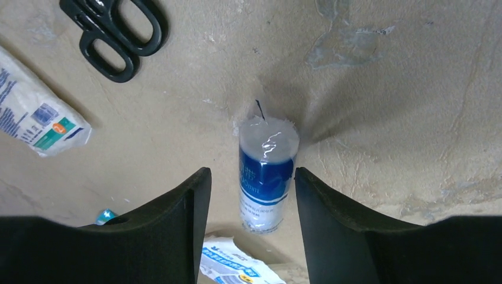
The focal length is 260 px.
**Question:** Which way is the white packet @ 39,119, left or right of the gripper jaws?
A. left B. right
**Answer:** A

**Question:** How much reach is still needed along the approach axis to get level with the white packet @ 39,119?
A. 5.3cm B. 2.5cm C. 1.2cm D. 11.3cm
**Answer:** A

